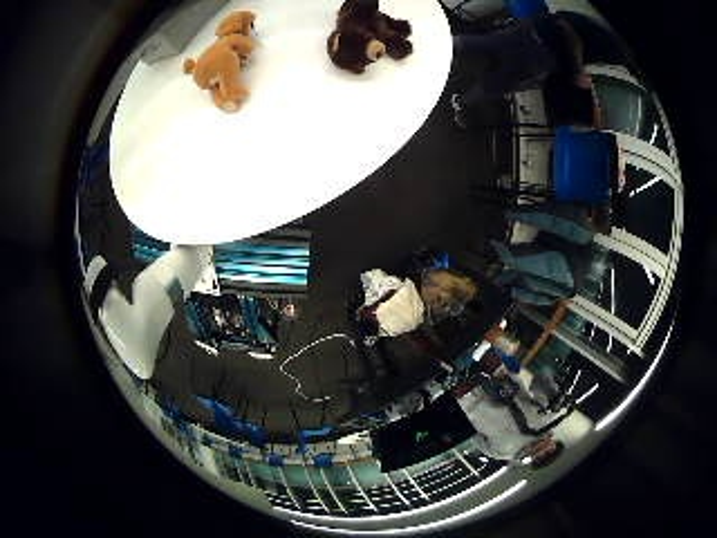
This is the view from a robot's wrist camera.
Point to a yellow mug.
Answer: Not in the image
How far from the camera would you say the white table seen at 281,135 is?
Answer: Around 0.238 m
